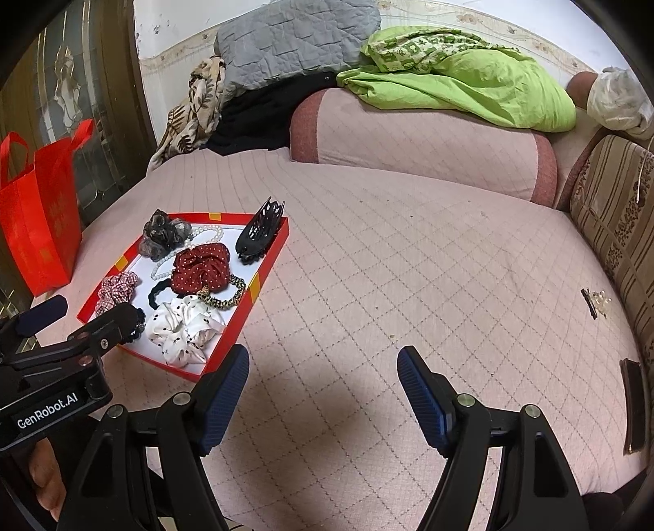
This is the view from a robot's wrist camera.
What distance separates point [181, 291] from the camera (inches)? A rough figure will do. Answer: 11 inches.
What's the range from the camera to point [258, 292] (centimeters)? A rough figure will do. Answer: 29 centimeters.
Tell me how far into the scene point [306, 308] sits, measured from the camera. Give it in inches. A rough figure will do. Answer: 11 inches.
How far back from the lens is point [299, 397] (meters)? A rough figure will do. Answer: 0.21 meters.
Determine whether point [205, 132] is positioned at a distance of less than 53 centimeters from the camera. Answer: No.
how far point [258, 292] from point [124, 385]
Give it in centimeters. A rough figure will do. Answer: 21 centimeters.
